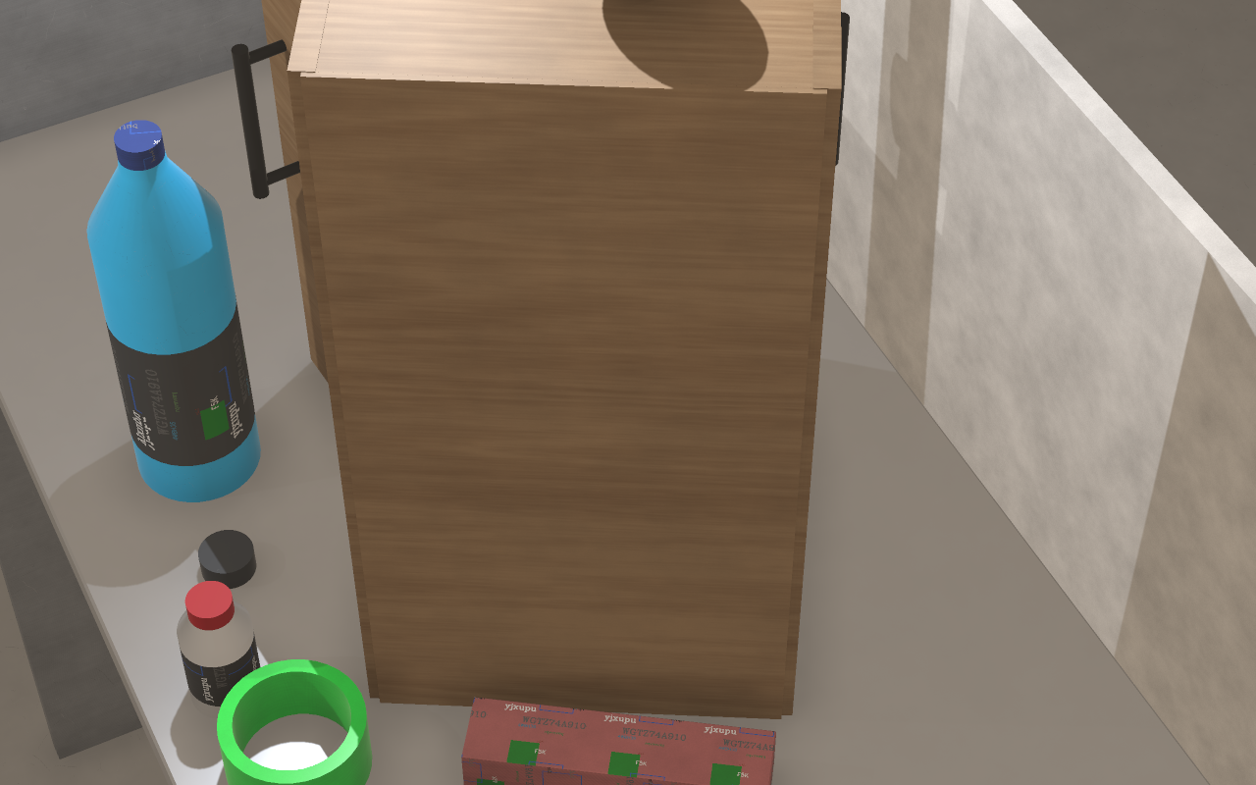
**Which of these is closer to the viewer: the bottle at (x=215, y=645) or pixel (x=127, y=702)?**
bottle at (x=215, y=645)

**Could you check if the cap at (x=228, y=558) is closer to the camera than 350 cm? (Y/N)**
Y

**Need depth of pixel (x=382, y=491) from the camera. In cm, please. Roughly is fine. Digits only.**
157

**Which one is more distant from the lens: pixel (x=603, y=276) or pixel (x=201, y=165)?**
pixel (x=201, y=165)

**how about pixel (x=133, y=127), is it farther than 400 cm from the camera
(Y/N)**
N

